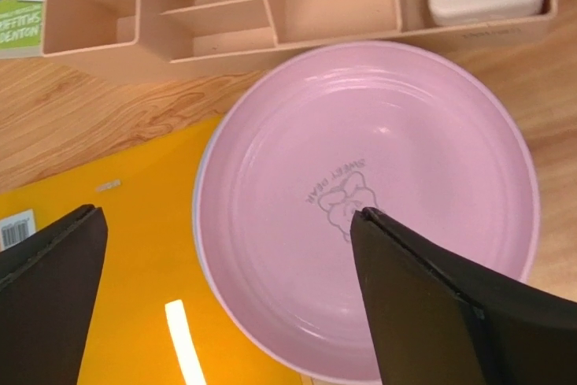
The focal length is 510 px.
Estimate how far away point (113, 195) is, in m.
0.420
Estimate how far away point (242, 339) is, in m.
0.365
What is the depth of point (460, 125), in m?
0.297
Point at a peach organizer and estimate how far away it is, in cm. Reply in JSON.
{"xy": [280, 10], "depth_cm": 34.7}
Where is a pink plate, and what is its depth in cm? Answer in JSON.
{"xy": [368, 127], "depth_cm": 32.4}
